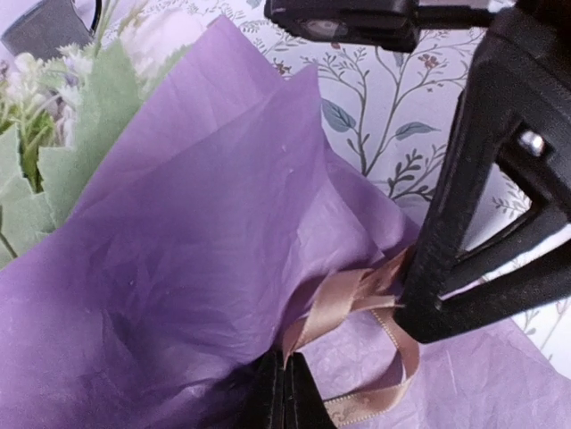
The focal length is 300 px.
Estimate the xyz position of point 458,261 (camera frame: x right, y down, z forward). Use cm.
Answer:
(6.7, 1.9, 10.2)

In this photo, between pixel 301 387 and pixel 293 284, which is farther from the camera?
pixel 293 284

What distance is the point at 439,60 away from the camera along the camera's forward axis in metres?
0.179

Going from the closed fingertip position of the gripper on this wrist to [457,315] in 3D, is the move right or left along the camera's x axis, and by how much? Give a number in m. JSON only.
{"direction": "right", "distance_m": 0.048}

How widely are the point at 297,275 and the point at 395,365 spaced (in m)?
0.048

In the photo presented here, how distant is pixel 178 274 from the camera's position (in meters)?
0.074

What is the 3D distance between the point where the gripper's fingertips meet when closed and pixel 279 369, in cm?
1.2

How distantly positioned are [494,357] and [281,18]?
6.08 inches

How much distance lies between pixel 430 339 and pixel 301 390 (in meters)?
0.042

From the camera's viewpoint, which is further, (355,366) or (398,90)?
(398,90)

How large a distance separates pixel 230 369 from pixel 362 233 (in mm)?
71

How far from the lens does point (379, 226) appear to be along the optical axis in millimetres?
126

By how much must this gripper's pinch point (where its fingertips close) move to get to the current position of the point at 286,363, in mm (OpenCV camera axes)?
(1, -6, -9)

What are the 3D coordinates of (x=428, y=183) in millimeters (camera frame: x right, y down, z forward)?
(71, -13, 137)

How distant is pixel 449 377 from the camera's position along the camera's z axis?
87mm

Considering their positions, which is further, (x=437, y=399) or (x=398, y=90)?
(x=398, y=90)

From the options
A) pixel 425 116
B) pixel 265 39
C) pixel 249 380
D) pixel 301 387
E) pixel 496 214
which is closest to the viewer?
pixel 301 387

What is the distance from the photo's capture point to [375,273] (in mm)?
99

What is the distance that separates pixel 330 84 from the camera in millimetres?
178

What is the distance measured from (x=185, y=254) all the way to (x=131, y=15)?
0.363 meters

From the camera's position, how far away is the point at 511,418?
7.3 cm

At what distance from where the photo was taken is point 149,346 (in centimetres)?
7.5

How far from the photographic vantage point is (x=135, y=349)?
73 millimetres

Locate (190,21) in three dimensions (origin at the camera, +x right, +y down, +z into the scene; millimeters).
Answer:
(-93, -188, 256)

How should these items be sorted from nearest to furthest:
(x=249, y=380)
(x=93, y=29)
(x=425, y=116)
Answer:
(x=249, y=380) < (x=425, y=116) < (x=93, y=29)

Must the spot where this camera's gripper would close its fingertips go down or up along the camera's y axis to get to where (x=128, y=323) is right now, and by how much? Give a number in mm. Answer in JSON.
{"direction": "up", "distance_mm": 21}

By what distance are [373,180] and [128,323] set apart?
0.119m
